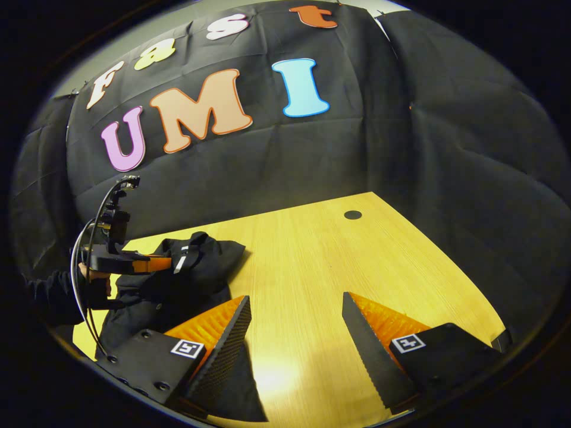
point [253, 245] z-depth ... 51.4 cm
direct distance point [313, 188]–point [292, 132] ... 24.6 cm
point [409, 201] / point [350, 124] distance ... 47.8 cm
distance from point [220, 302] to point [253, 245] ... 20.7 cm
